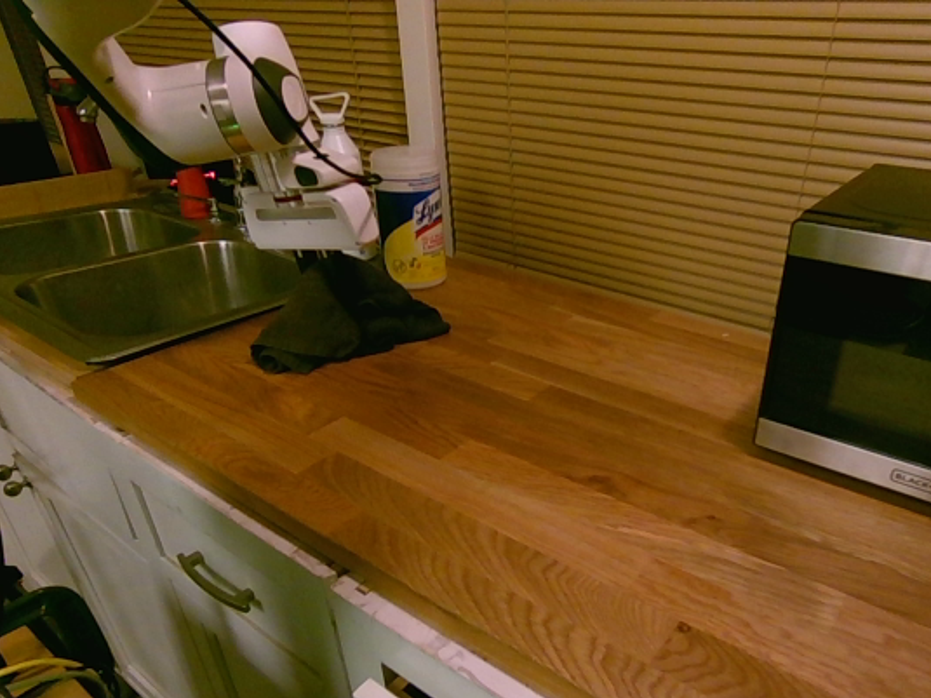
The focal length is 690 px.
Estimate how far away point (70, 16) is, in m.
0.52
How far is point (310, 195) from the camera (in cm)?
81.5
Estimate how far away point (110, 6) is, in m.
0.51
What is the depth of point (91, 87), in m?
0.62
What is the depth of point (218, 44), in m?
0.75
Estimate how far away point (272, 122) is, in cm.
70.7
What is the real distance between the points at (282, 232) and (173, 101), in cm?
21.5
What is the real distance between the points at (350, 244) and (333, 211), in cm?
4.2
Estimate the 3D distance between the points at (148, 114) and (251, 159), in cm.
13.5
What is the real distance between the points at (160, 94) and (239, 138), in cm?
7.9
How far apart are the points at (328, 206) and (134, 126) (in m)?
0.21
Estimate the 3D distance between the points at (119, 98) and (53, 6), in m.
0.13
